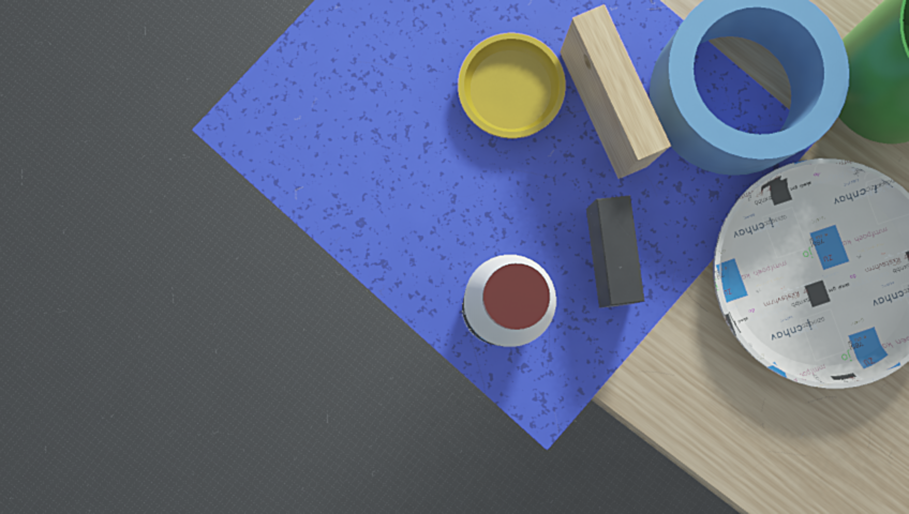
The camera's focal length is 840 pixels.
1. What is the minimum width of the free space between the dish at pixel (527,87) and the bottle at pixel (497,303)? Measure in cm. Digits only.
8.2
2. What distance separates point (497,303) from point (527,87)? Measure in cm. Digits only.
20.4
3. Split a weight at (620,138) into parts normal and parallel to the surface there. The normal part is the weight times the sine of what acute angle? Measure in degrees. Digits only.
0
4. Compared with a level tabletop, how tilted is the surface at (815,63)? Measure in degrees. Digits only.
90
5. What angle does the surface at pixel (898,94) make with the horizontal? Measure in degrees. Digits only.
88
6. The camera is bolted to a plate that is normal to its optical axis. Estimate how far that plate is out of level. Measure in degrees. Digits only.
6
